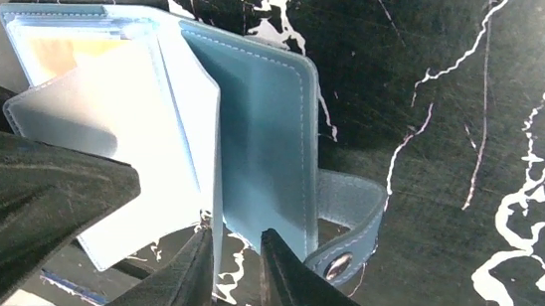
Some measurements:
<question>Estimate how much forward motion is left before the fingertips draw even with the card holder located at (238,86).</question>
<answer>About 29 millimetres.</answer>
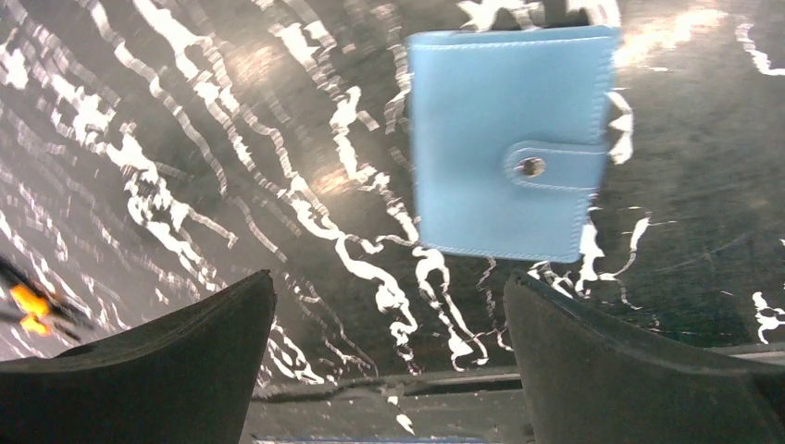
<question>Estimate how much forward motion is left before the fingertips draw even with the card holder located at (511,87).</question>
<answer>About 59 millimetres.</answer>
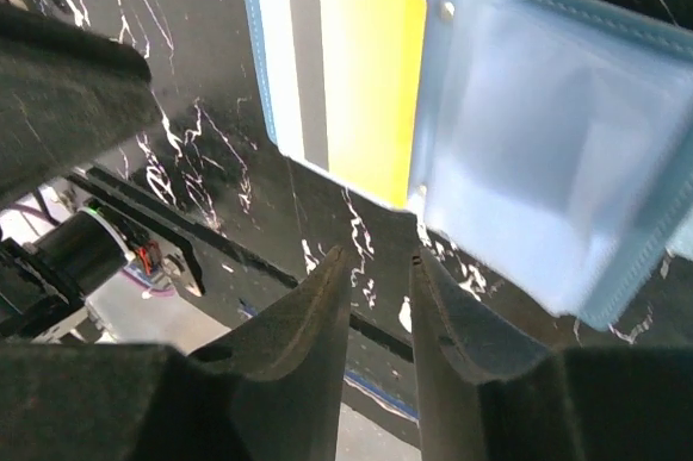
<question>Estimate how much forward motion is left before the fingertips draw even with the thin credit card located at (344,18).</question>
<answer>About 59 millimetres.</answer>
